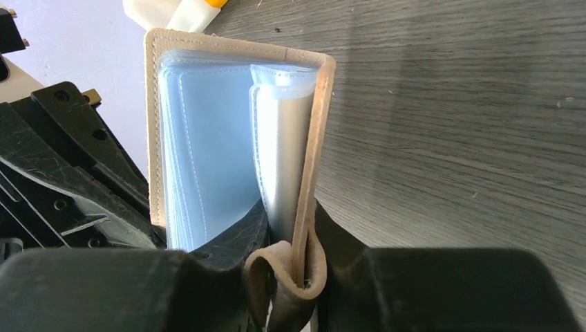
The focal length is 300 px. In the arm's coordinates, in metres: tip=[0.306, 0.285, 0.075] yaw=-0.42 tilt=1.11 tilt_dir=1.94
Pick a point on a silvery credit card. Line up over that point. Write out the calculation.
Silvery credit card: pixel (276, 159)
Where the gripper would land: (288, 200)
Error right in the picture: about 0.039 m (measured in the arm's xy plane; from this camera angle, the point appears left of the landing spot)
Error up in the picture: about 0.030 m
Picture right, in the arm's axes = (cos(yaw), sin(yaw)) = (cos(-0.42), sin(-0.42)) = (0.913, -0.408)
Picture up, in the arm's axes = (-sin(yaw), cos(yaw)) = (0.408, 0.913)
Move = error right * picture right + error up * picture up = 0.039 * (0.913, -0.408) + 0.030 * (0.408, 0.913) = (0.048, 0.011) m
Target = tip + move = (0.306, 0.285) + (0.048, 0.011) = (0.354, 0.296) m
Length of the move = sqrt(0.048^2 + 0.011^2) = 0.049 m
Lined up already (within 0.02 m)? 0.049 >= 0.02, so no
